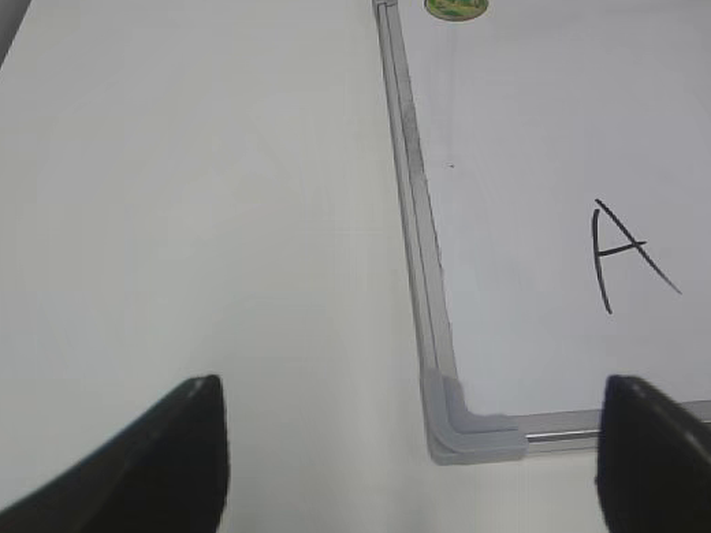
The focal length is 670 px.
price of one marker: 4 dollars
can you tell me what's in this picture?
a framed whiteboard with a black letter a drawn on it lies on a white surface, with part of a round green and yellow thing at the top and dark gripper fingers at the bottom.
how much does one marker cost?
one marker costs 4 dollars.
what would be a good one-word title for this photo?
whiteboard
Is the table at (197, 215) or point (363, 86) the nearer one?
table at (197, 215)
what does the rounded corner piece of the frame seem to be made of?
it looks like it's made of grey plastic.
What's the camera depth reading for point (49, 368) in cm? Leave out the unit.
38.0
